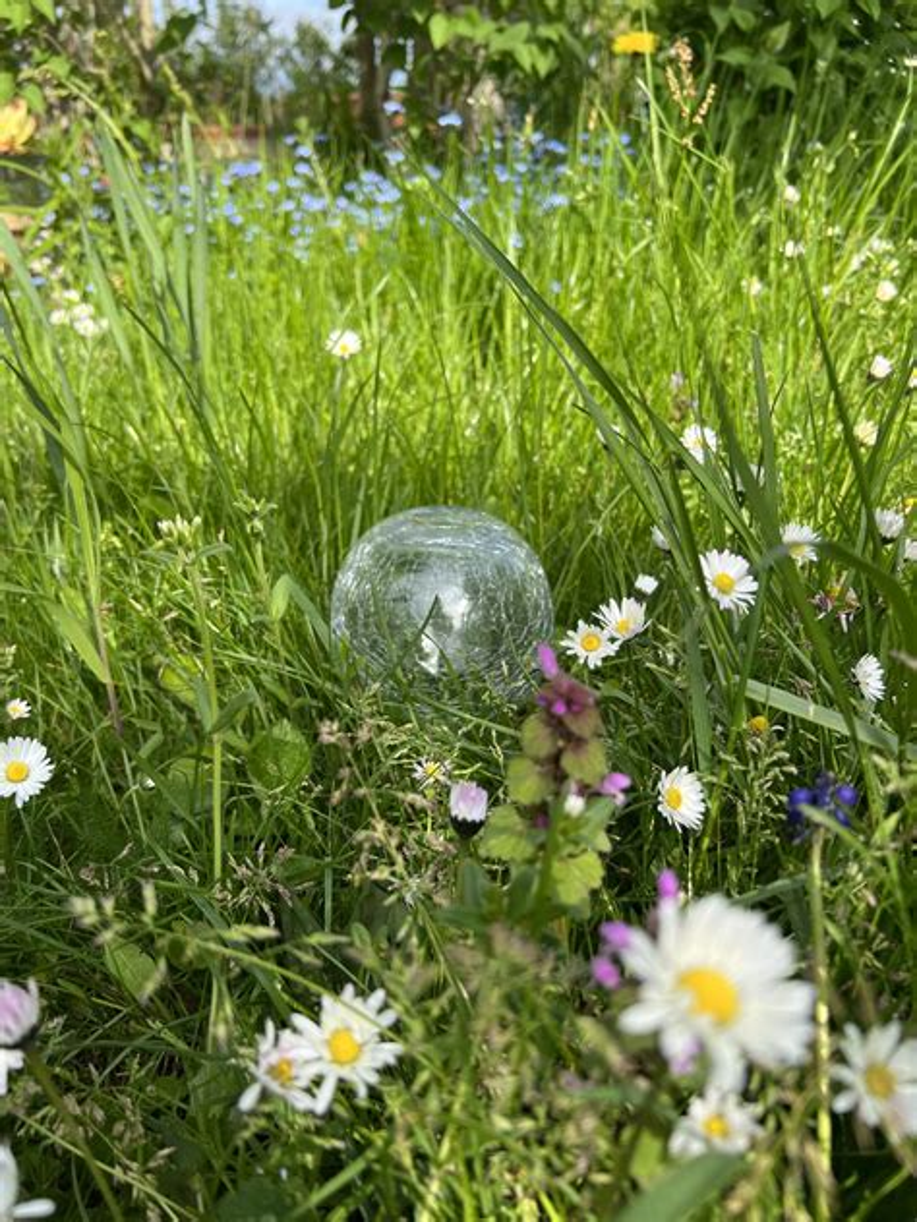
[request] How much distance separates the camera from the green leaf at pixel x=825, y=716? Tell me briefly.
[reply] Looks like 53.4 cm.
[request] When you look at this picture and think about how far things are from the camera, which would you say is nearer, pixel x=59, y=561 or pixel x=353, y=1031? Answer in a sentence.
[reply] Pixel x=353, y=1031 is closer to the camera.
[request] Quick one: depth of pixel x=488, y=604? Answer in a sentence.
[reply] It's 68.2 cm away.
